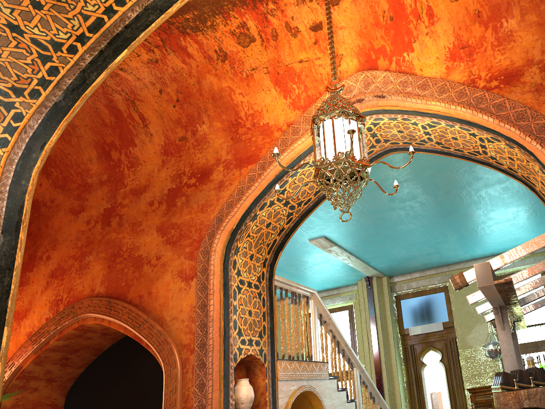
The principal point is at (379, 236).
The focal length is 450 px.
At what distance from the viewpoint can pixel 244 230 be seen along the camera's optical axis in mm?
5364

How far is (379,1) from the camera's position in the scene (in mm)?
4589

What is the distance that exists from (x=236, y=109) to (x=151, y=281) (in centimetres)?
223

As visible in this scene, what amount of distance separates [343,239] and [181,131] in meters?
4.25

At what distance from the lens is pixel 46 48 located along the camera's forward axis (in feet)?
9.68

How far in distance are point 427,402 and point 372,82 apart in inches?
357

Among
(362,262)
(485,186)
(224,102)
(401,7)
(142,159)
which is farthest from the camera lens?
(362,262)

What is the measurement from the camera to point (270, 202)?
5.46 m

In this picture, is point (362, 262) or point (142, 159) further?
point (362, 262)

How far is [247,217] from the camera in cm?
530

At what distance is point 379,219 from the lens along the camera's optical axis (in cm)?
841

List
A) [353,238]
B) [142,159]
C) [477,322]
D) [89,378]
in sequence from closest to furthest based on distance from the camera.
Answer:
[142,159]
[89,378]
[353,238]
[477,322]

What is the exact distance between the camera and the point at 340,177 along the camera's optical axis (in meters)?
3.81

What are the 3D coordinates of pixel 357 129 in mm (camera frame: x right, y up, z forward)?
(-218, 896, 3768)

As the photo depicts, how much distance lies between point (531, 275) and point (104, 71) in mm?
5463

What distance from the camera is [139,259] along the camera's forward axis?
17.9 feet

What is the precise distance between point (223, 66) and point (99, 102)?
170 cm

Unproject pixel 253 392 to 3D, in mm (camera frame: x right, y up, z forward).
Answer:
(-1423, -1751, 5119)

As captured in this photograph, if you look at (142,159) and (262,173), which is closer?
(262,173)

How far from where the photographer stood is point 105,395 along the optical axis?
6.06 meters

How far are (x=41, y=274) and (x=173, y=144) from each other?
8.18 ft

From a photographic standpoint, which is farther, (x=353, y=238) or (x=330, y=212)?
(x=353, y=238)

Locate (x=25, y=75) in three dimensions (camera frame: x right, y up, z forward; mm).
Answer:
(-2343, 1053, 2956)
